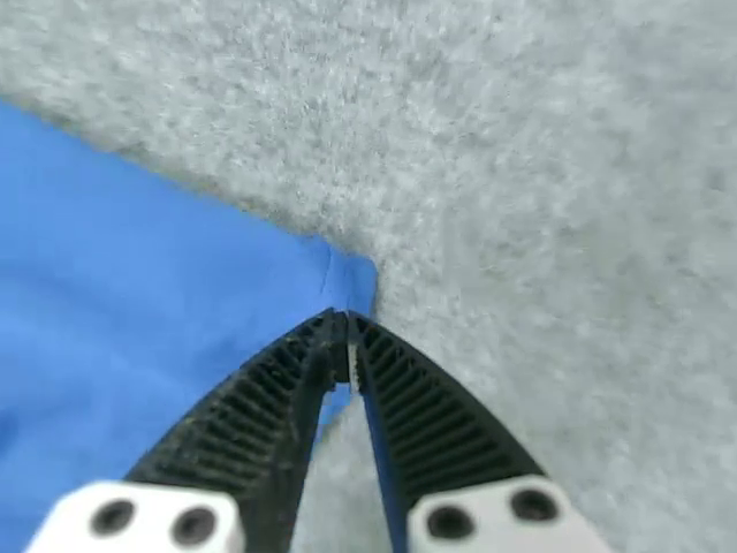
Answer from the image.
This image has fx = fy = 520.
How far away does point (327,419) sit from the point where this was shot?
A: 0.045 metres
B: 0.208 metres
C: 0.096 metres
B
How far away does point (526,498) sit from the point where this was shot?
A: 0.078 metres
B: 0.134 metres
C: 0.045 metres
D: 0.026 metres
A
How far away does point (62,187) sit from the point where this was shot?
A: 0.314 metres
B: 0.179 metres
B
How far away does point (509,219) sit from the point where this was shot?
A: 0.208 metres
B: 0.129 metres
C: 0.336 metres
A
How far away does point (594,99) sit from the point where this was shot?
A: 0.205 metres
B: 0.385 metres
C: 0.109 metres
A
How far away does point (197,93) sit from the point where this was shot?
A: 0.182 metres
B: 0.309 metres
A
